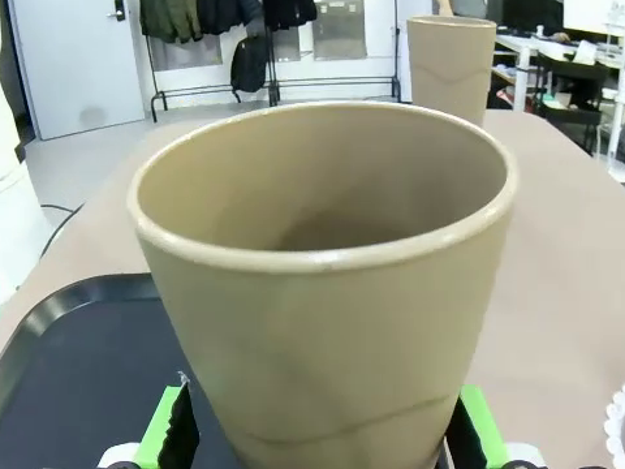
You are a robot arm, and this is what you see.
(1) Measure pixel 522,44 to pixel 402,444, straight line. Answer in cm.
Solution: 282.7
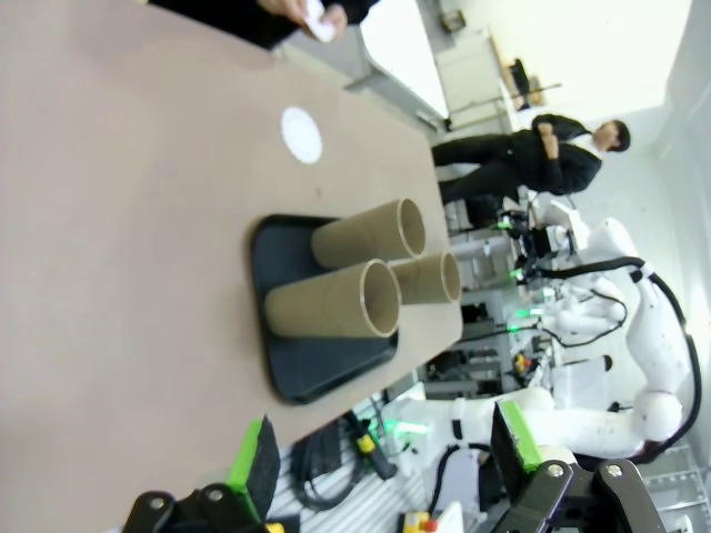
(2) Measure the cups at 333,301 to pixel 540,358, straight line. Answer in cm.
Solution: 268.5
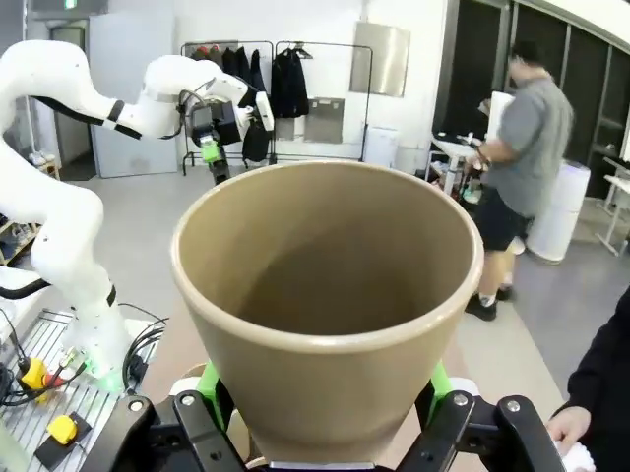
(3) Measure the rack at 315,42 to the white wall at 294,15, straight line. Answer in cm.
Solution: 37.4
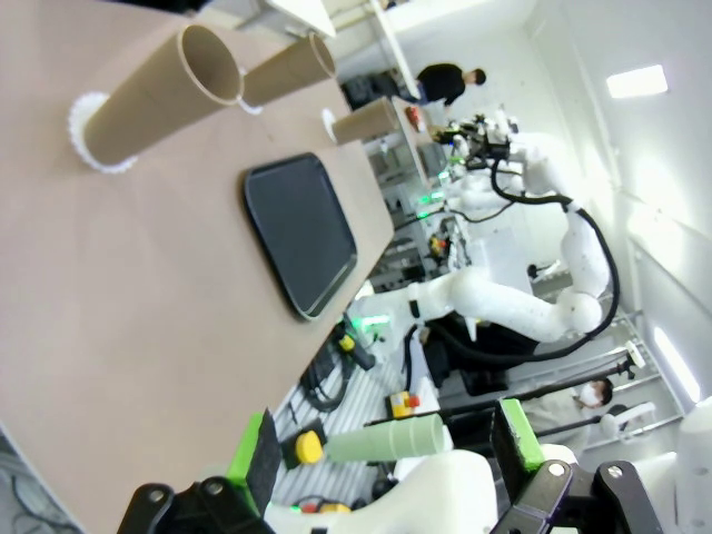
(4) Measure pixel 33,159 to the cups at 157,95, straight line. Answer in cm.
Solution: 13.4
